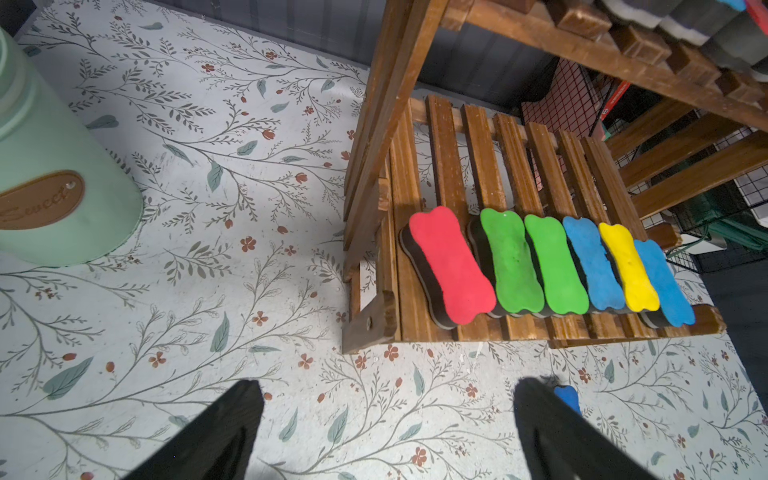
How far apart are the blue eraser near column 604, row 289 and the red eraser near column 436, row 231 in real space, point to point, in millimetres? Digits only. 134
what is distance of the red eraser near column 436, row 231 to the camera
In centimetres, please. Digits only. 17.1
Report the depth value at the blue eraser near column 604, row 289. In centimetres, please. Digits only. 19.4
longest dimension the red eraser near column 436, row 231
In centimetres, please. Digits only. 6.5
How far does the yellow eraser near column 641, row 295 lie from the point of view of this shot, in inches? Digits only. 8.0
